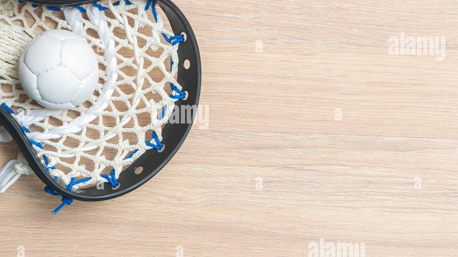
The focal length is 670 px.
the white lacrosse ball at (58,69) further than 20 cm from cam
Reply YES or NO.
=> YES.
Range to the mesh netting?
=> 51.4 cm.
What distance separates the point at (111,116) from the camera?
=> 53.4 cm.
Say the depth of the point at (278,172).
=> 54.5 cm.
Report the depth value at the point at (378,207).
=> 54.9 cm.
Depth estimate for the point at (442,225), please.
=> 55.1 cm.
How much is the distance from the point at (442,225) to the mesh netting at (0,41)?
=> 38.7 cm.
